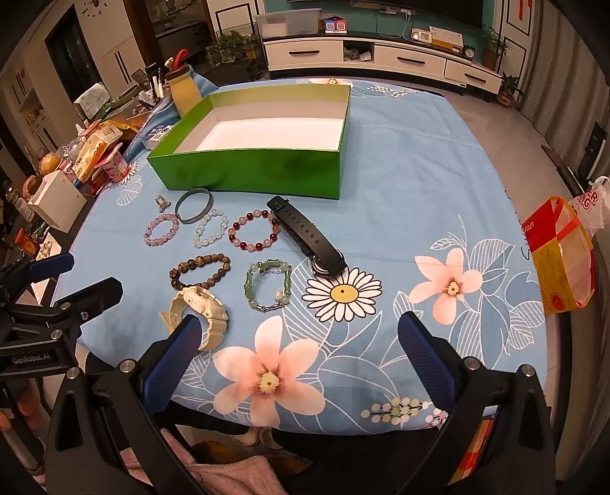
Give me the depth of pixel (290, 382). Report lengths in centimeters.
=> 18.6 cm
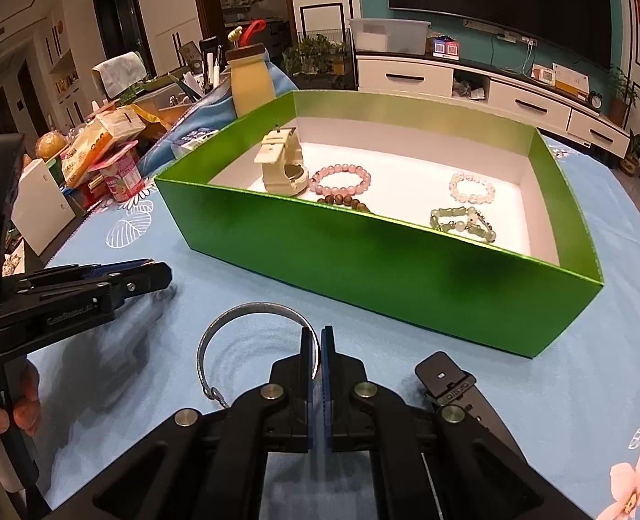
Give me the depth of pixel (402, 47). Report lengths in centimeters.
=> 129.1 cm
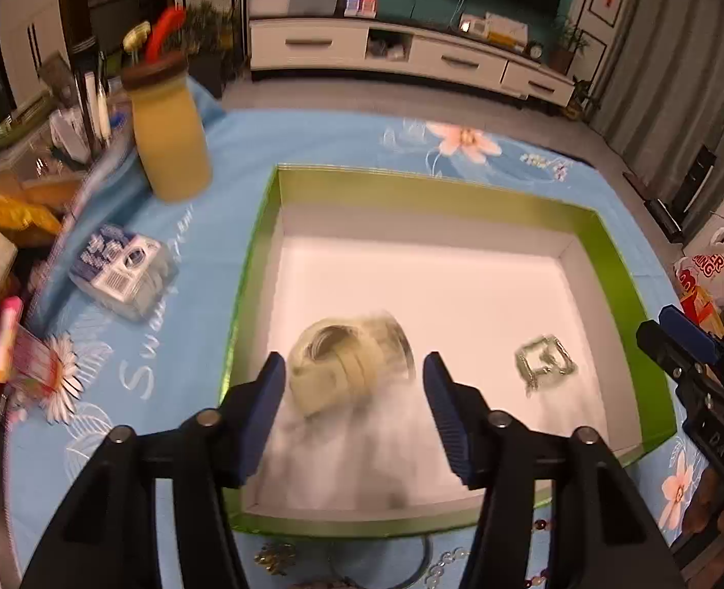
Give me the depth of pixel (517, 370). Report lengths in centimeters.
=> 21.1 cm
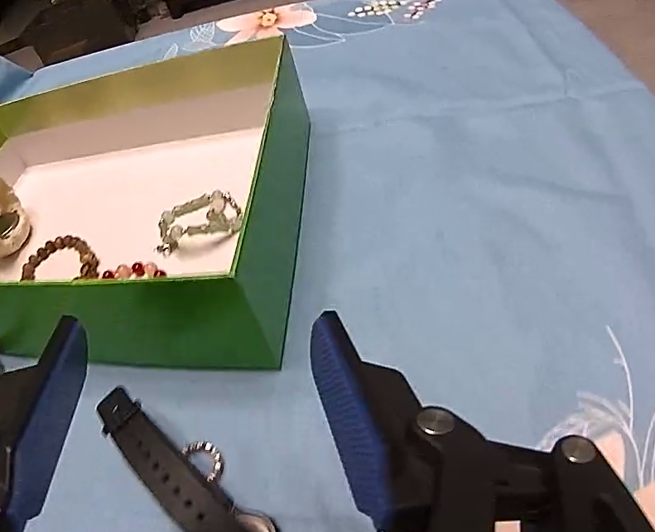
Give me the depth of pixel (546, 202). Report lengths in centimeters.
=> 27.9 cm
